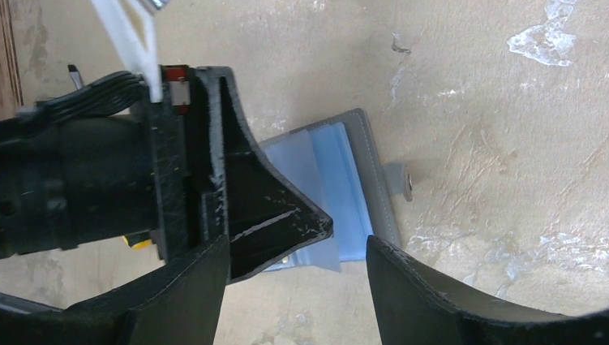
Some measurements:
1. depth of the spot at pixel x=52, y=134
0.134 m
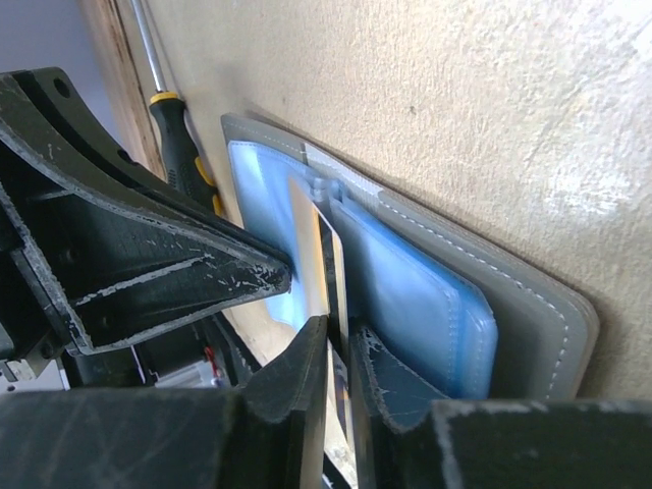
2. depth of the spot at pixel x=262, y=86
0.167 m
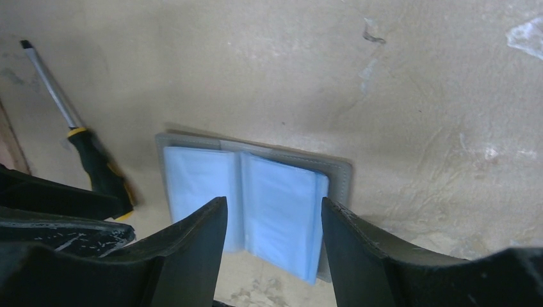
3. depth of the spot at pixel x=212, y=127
0.221 m
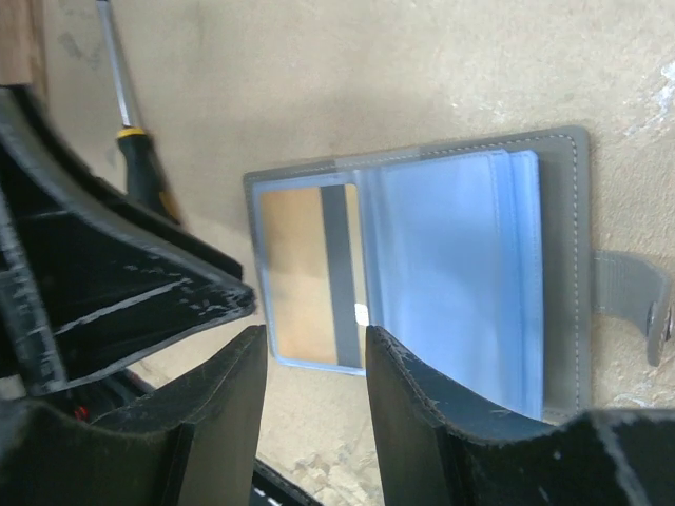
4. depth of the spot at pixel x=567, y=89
0.152 m
